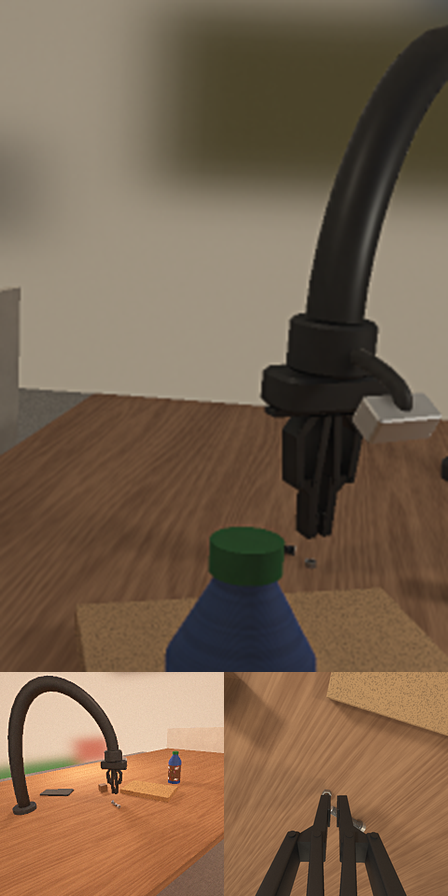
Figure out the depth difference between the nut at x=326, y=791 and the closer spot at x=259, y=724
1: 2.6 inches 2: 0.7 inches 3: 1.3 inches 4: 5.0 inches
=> 3: 1.3 inches
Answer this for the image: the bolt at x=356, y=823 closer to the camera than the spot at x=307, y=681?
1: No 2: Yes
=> 1: No
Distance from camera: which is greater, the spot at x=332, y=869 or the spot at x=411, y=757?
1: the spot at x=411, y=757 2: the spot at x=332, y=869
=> 2: the spot at x=332, y=869
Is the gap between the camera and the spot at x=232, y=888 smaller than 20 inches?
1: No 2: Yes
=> 2: Yes
